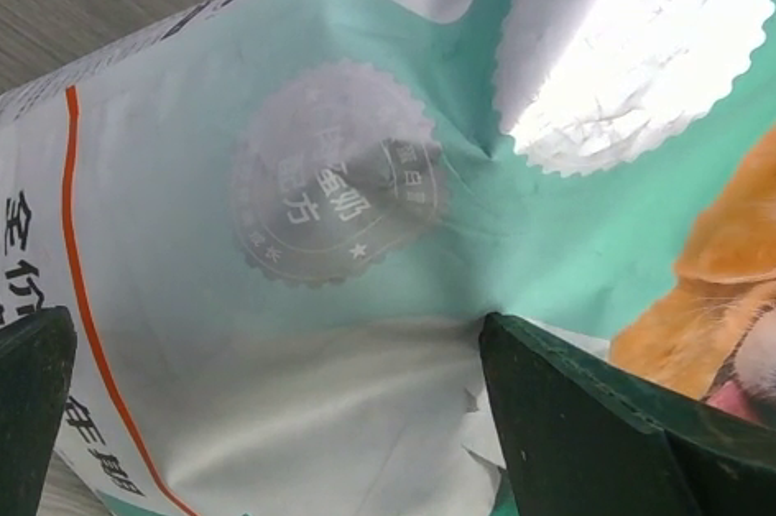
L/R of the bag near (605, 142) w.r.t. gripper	right
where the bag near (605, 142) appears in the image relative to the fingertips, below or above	above
